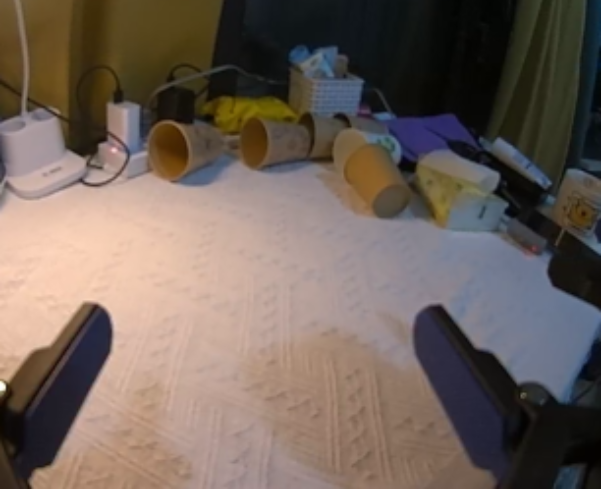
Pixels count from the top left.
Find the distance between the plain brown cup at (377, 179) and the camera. About 0.459 metres.
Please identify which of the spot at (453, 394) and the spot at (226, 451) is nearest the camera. The spot at (453, 394) is closer to the camera.
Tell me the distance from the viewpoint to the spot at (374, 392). About 0.267 metres from the camera.
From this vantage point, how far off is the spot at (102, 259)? The depth is 0.329 metres.
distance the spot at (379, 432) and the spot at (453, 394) 0.168 metres
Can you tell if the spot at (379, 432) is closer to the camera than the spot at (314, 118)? Yes.
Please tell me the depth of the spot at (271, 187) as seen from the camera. Roughly 0.503 metres from the viewpoint.
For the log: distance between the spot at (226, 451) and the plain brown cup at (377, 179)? Close to 0.344 metres.
